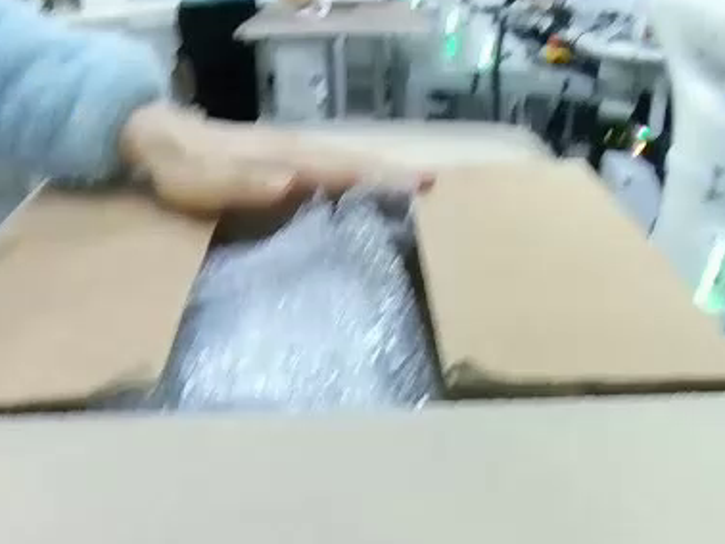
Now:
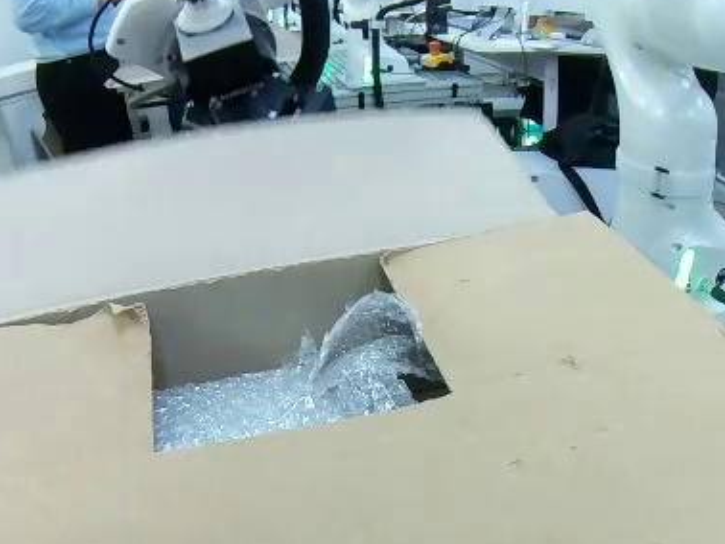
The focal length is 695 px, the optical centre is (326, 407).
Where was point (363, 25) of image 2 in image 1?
[494, 12]
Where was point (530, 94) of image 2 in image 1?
[640, 102]
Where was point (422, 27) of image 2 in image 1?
[547, 22]
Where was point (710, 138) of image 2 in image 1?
out of view
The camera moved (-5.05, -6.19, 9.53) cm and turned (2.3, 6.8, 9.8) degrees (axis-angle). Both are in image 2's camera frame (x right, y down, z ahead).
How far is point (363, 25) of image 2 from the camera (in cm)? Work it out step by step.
In image 1: (494, 12)
Lens distortion: too large to triangulate
Estimated depth ≈ 204.2 cm
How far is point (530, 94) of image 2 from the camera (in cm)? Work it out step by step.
In image 1: (640, 102)
Lens distortion: too large to triangulate
Estimated depth ≈ 232.6 cm
